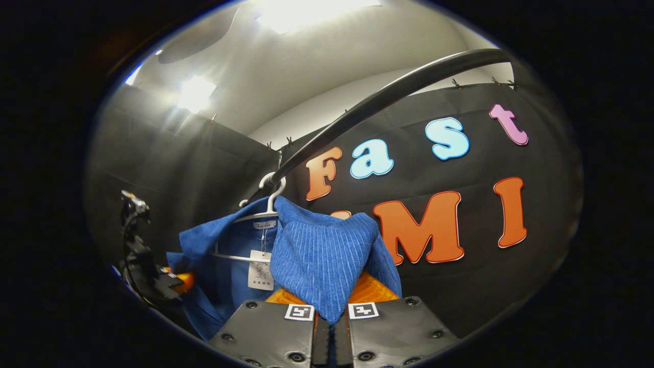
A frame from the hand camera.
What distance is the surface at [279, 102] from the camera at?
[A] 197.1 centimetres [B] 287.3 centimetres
[A]
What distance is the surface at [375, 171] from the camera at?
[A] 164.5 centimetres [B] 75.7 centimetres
[B]
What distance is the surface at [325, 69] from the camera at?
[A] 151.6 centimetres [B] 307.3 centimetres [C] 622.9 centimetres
[A]
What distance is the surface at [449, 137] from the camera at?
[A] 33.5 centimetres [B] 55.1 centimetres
[B]
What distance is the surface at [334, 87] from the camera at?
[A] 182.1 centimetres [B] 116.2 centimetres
[A]
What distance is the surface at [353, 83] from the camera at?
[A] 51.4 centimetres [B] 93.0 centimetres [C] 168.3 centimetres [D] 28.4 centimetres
[C]
